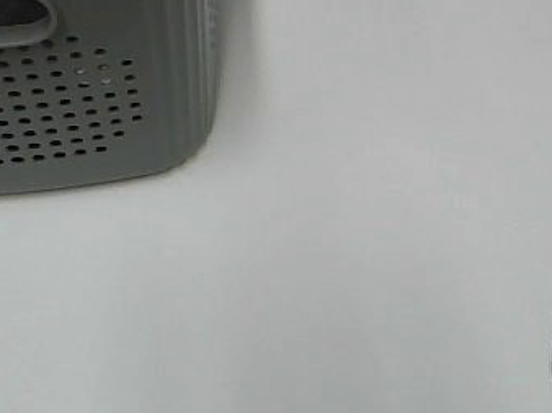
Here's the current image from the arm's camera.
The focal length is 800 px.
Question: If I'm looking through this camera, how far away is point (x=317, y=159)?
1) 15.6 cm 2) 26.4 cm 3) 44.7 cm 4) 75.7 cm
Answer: 3

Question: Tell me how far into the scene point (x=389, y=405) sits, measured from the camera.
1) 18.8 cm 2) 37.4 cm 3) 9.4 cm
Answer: 2

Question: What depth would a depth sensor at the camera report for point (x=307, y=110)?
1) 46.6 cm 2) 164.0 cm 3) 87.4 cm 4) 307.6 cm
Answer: 1

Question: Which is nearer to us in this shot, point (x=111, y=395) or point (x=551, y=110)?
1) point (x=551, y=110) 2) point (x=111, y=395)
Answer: 2

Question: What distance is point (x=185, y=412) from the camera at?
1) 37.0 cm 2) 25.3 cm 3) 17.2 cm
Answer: 1

